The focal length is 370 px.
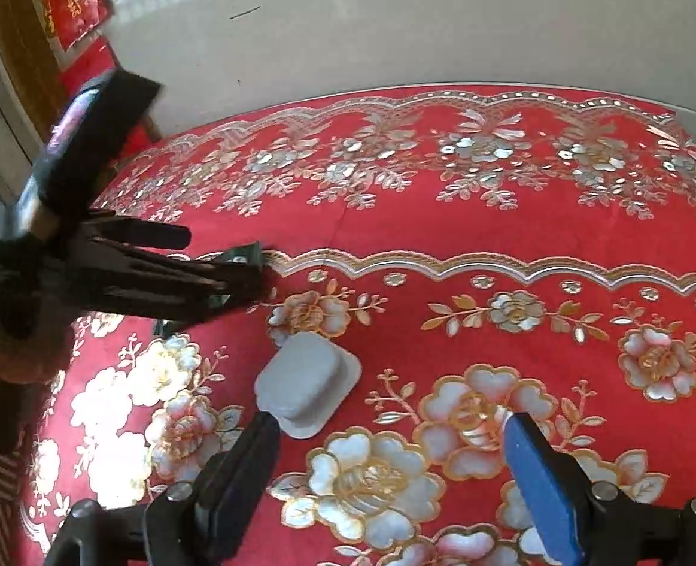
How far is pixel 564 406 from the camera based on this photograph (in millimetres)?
139

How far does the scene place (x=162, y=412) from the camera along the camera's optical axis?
199mm

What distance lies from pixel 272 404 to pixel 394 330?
0.074m

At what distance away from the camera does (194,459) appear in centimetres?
17.3

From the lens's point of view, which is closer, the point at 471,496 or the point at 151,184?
the point at 471,496

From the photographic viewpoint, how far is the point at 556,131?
284mm

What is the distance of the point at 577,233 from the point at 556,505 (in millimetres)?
189

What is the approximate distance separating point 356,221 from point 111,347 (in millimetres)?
219

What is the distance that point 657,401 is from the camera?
0.401 feet

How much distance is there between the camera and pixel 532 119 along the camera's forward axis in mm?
306

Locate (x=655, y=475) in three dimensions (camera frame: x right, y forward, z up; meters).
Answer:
(0.133, 0.102, -0.082)

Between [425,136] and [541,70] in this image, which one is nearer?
[425,136]

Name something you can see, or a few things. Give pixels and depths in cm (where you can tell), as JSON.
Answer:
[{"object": "white tub", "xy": [306, 381], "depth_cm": 16.8}, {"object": "packet", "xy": [245, 253]}]

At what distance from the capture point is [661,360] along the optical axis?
0.134 m

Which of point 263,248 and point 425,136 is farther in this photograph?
point 425,136

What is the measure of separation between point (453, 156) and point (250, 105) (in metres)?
0.369

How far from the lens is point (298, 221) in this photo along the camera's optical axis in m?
0.279

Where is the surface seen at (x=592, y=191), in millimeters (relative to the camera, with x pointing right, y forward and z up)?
(176, 221, 72)
